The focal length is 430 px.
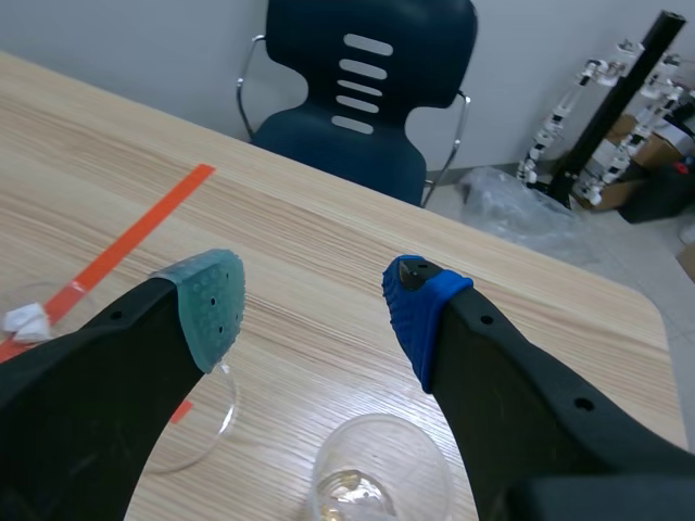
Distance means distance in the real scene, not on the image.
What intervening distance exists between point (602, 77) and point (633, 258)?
27.76 inches

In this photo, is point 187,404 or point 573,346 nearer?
point 187,404

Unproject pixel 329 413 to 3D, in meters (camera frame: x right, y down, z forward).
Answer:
(-0.019, 0.122, 0.333)

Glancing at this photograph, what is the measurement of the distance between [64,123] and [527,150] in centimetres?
162.9

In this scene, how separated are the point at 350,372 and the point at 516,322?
18.1cm

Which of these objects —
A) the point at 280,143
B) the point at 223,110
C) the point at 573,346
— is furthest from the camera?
the point at 223,110

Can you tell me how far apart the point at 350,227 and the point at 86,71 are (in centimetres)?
89.4

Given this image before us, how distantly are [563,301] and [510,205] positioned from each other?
1.152m

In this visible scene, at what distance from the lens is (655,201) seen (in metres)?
1.694

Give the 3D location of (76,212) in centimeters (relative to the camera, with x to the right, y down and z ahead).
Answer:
(-27.2, -4.5, 41.1)

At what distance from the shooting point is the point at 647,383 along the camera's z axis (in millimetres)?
405

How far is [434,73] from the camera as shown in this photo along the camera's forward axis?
897mm

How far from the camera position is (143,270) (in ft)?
1.256

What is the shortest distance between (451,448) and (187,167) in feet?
1.289

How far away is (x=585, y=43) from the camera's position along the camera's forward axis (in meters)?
1.374

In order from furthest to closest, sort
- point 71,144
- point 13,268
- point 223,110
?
point 223,110 → point 71,144 → point 13,268

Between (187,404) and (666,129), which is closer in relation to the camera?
(187,404)

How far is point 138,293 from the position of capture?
7.6cm

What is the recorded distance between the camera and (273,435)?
1.030 feet

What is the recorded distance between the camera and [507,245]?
492mm

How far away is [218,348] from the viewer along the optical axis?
0.098 metres

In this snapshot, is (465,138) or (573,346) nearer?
(573,346)

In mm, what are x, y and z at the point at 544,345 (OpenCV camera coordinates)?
(186, 86, 412)
